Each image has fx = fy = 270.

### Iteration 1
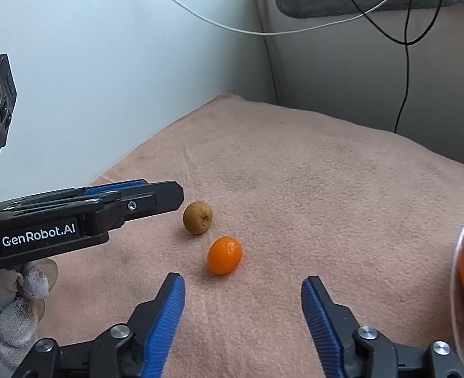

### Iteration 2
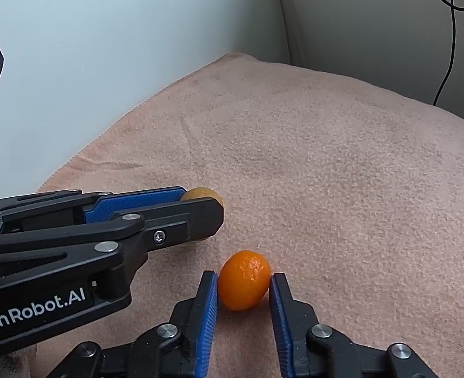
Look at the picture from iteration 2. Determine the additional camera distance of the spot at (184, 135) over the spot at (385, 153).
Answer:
Approximately 7.0 cm.
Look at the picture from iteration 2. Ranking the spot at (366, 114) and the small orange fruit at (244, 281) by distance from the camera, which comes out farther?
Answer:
the spot at (366, 114)
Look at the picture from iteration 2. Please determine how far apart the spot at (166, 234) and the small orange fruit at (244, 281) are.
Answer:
It's about 4.0 cm.
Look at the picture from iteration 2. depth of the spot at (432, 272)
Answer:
About 10.2 cm from the camera.
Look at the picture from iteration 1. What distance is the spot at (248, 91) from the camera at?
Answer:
It's about 47.9 cm away.
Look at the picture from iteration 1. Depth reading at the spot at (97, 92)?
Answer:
About 28.7 cm from the camera.
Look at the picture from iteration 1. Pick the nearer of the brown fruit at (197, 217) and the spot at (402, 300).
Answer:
The spot at (402, 300) is the nearer one.
